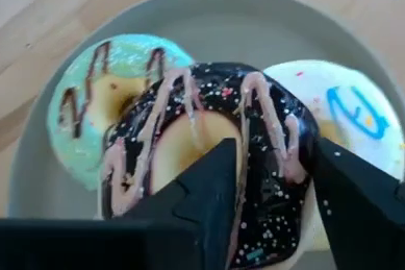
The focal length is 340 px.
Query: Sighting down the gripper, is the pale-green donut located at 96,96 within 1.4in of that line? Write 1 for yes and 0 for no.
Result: 0
